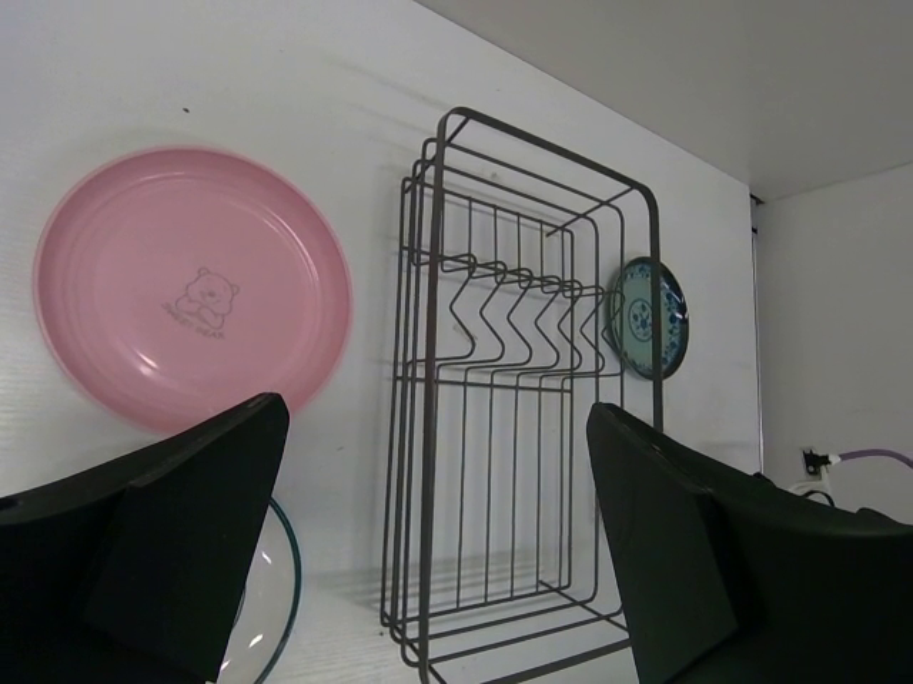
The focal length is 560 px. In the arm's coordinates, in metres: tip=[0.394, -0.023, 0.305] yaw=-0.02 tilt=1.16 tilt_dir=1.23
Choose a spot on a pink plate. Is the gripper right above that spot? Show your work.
Pink plate: pixel (194, 291)
Spot straight below the gripper: (197, 427)
Error right in the picture ~ -0.012 m
Error up in the picture ~ 0.093 m
Picture right, in the arm's axes = (cos(yaw), sin(yaw)) = (cos(-0.02), sin(-0.02)) = (1.000, -0.020)
Picture up, in the arm's axes = (-sin(yaw), cos(yaw)) = (0.020, 1.000)
Move = error right * picture right + error up * picture up = -0.012 * (1.000, -0.020) + 0.093 * (0.020, 1.000) = (-0.010, 0.093) m
Goal = tip + move = (0.394, -0.023) + (-0.010, 0.093) = (0.384, 0.070) m
Length of the move = sqrt((-0.010)**2 + 0.093**2) = 0.094 m
Lined up (within 0.02 m)? 0.094 >= 0.02, so no
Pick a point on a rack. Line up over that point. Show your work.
Rack: pixel (511, 250)
Spot straight below the gripper: (197, 427)
Error right in the picture ~ 0.280 m
Error up in the picture ~ 0.187 m
Picture right, in the arm's axes = (cos(yaw), sin(yaw)) = (cos(-0.02), sin(-0.02)) = (1.000, -0.020)
Picture up, in the arm's axes = (-sin(yaw), cos(yaw)) = (0.020, 1.000)
Move = error right * picture right + error up * picture up = 0.280 * (1.000, -0.020) + 0.187 * (0.020, 1.000) = (0.284, 0.181) m
Goal = tip + move = (0.394, -0.023) + (0.284, 0.181) = (0.678, 0.158) m
Length of the move = sqrt(0.284**2 + 0.181**2) = 0.337 m
Lined up to begin with (within 0.02 m)? 0.337 >= 0.02, so no
